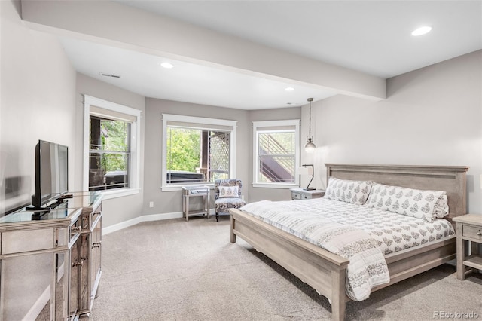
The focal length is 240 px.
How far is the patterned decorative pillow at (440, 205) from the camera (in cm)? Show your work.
Edges: (443, 192), (443, 218)
True size ≈ 30.4 cm
Apparent size = 218 − 192 = 26 px
Depth = focal length × true size ÷ apparent size = 240 × 30.4 ÷ 26 = 280.6 cm
